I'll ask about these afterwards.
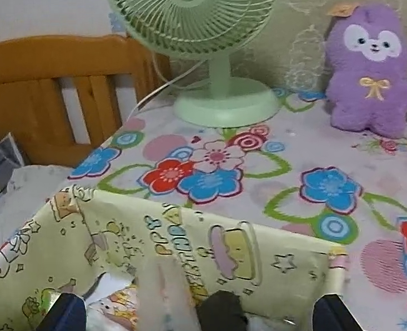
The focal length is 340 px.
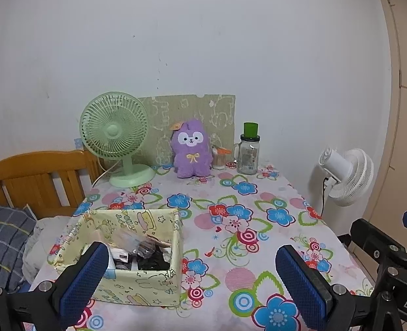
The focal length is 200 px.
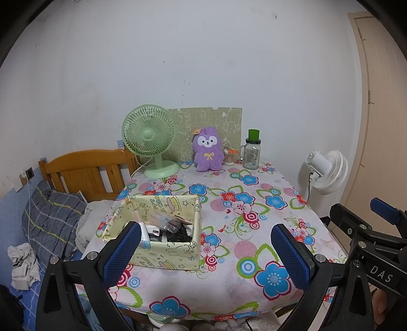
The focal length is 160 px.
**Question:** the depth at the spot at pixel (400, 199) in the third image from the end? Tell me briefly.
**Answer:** 34.4 centimeters, roughly.

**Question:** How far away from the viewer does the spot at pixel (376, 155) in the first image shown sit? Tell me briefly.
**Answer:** Maybe 42.2 centimeters.

